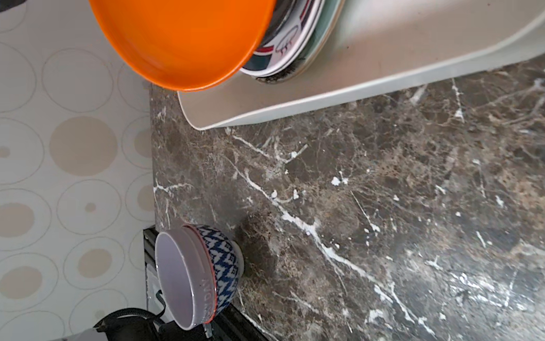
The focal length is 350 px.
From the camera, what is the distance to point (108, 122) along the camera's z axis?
2.420ft

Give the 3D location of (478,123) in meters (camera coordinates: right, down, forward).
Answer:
(0.132, -0.028, 0.200)

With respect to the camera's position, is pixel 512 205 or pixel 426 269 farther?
pixel 426 269

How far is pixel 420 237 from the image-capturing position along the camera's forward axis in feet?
0.803

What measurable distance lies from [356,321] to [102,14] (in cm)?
30.3

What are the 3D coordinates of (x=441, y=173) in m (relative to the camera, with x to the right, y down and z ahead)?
(0.119, 0.002, 0.225)

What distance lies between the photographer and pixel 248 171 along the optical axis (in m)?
0.440

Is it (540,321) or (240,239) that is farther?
(240,239)

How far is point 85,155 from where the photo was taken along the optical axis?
730 mm

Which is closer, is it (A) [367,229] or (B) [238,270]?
(A) [367,229]

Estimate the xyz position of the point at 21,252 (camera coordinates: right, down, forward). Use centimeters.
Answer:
(-43.0, 13.6, 71.3)

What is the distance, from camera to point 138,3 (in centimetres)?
25.7

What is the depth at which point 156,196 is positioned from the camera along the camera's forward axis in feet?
2.398

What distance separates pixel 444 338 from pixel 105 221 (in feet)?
2.299

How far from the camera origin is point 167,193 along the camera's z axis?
68.3 cm

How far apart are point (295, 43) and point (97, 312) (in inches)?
29.13

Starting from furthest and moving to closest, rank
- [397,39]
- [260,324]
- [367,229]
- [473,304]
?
[260,324] > [367,229] > [397,39] > [473,304]

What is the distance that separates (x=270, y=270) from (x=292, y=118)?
0.175m

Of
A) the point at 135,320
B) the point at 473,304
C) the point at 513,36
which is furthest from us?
the point at 135,320

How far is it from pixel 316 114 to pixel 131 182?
1.854 ft

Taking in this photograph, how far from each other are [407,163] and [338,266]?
12.4 cm

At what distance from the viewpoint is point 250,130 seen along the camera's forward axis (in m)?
0.427

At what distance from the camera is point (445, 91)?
21.6 cm
